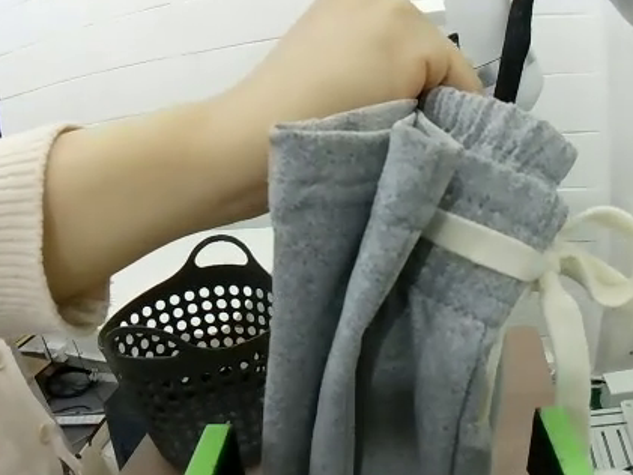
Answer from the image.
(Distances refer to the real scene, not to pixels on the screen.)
The distance separating the spot at column 260, row 35 and the spot at column 558, row 66 is roughly ninety-eight centimetres.
The camera depth at the spot at column 172, row 39 is one hundred seventy-nine centimetres.
Looking at the spot at column 558, row 66 and the spot at column 122, row 114, the camera sits closer to the spot at column 558, row 66.
The camera is separated from the spot at column 260, row 35 by one hundred seventy-five centimetres.
Along the camera's viewing axis, the spot at column 569, row 0 is one hundred forty-four centimetres out.
The spot at column 95, row 421 is at a depth of two hundred eighteen centimetres.
The direct distance between the spot at column 229, row 301 and the spot at column 172, row 39 works out to one hundred thirty-four centimetres.
